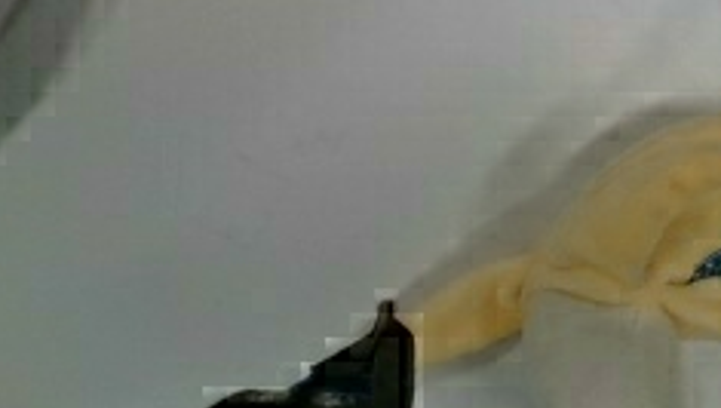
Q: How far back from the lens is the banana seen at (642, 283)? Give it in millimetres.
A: The banana seen at (642, 283) sits about 216 mm away.
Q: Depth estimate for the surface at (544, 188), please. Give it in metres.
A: 0.248 m, roughly.
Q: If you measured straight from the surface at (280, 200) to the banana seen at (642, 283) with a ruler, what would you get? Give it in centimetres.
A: They're about 9.9 cm apart.
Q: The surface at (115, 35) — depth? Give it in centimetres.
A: Around 26.3 cm.
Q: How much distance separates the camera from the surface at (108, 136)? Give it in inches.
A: Estimated at 10.3 in.
